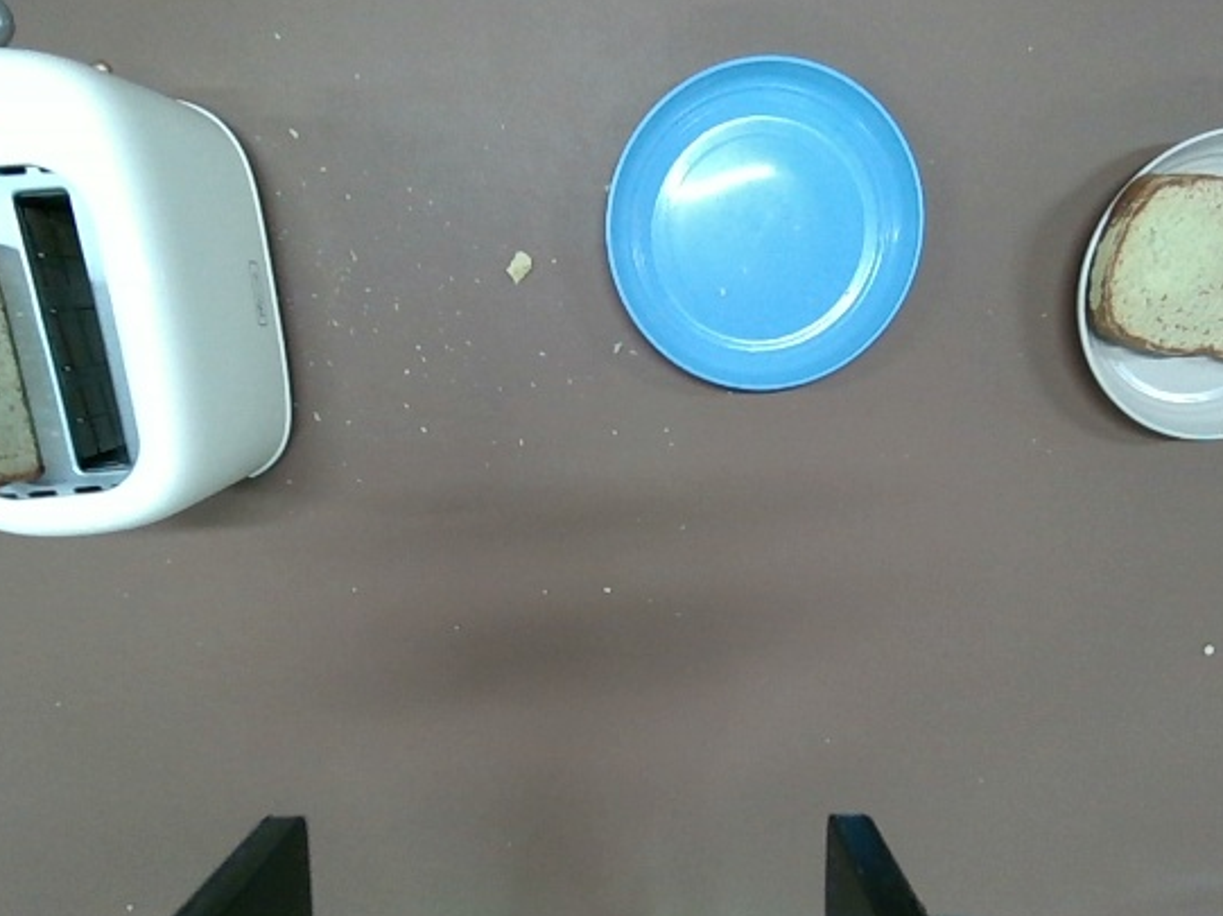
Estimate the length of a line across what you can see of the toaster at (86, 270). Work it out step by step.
Real span: about 21.3 cm
Endpoints: (47, 56), (134, 525)
Apparent span = sqrt((134 - 47)^2 + (525 - 56)^2) = 477 px
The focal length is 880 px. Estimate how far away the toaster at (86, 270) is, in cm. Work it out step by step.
Distance from the camera = focal length * real span / apparent span = 880 * 21.3 / 477 = 39.3 cm
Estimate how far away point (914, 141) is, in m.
0.557
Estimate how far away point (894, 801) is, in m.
0.672
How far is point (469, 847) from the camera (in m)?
0.664
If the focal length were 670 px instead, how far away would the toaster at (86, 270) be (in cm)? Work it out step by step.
Distance from the camera = focal length * real span / apparent span = 670 * 21.3 / 477 = 29.9 cm
